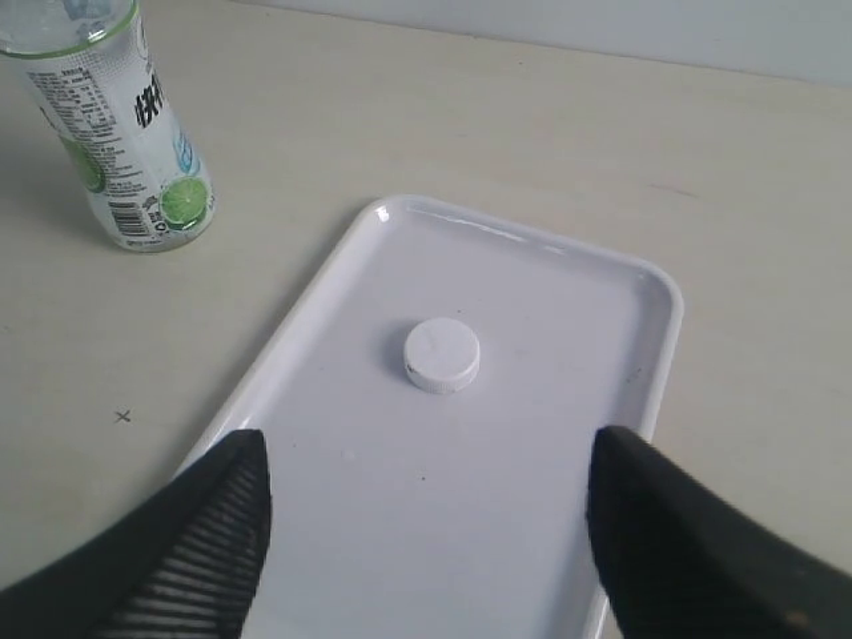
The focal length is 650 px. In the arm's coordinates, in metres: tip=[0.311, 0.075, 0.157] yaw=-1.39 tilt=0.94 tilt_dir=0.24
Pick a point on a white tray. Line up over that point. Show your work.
White tray: pixel (430, 522)
Spot straight below the gripper: (448, 620)
Error right in the image ≈ -0.007 m
Error up in the image ≈ 0.040 m
Image right, in the arm's axes = (cos(yaw), sin(yaw)) = (cos(-1.39), sin(-1.39)) = (0.180, -0.984)
Image up, in the arm's axes = (-sin(yaw), cos(yaw)) = (0.984, 0.180)
Move = error right · image right + error up · image up = -0.007 · (0.180, -0.984) + 0.040 · (0.984, 0.180) = (0.038, 0.014) m
Goal = tip + move = (0.311, 0.075) + (0.038, 0.014) = (0.349, 0.089) m
Length of the move = √(0.038² + 0.014²) = 0.040 m
Lined up before moving (within 0.02 m)? 0.040 ≥ 0.02, so no
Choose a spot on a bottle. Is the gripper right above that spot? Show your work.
Bottle: pixel (77, 52)
Spot straight below the gripper: (448, 620)
Error right in the image ≈ -0.164 m
Error up in the image ≈ 0.219 m
Image right, in the arm's axes = (cos(yaw), sin(yaw)) = (cos(-1.39), sin(-1.39)) = (0.180, -0.984)
Image up, in the arm's axes = (-sin(yaw), cos(yaw)) = (0.984, 0.180)
Move = error right · image right + error up · image up = -0.164 · (0.180, -0.984) + 0.219 · (0.984, 0.180) = (0.186, 0.201) m
Goal = tip + move = (0.311, 0.075) + (0.186, 0.201) = (0.497, 0.276) m
Length of the move = √(0.186² + 0.201²) = 0.274 m
Lined up (within 0.02 m)? 0.274 ≥ 0.02, so no
